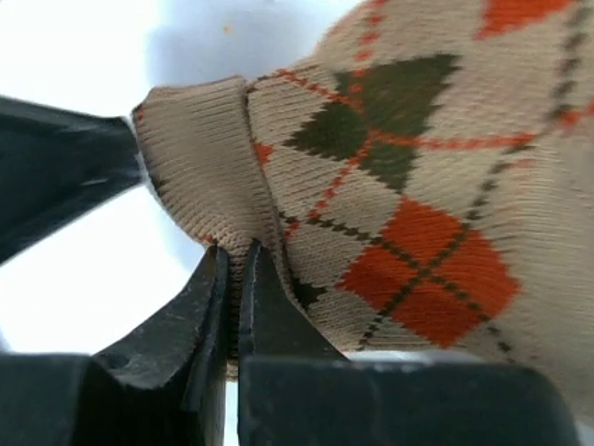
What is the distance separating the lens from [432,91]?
0.351 feet

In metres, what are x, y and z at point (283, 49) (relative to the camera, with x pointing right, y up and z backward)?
(-0.004, 0.049, -0.154)

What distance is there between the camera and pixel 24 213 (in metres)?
0.129

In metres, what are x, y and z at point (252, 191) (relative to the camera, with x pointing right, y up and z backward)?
(-0.011, 0.008, -0.135)

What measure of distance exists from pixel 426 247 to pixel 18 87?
0.312 meters

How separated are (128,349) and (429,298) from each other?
0.222 feet

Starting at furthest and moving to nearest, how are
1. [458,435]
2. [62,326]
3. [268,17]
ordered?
[62,326]
[268,17]
[458,435]

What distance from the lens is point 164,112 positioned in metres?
0.135

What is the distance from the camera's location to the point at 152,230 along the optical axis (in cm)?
23.6

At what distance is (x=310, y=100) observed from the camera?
0.123m

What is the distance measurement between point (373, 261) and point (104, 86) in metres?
0.172

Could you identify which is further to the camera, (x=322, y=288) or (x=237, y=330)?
(x=322, y=288)

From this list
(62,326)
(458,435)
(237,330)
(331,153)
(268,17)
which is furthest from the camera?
(62,326)

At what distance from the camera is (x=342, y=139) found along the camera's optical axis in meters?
0.120

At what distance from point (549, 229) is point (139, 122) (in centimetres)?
9.7

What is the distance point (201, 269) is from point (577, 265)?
2.91 inches

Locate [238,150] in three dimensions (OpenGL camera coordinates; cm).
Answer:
(-1.4, 1.8, -13.3)

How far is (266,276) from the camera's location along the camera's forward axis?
118mm

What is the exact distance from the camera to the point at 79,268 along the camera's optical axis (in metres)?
0.311

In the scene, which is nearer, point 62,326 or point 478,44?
point 478,44

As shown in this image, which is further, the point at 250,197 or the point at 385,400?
the point at 250,197

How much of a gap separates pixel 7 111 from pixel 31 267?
0.968 ft

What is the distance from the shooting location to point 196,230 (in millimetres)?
140
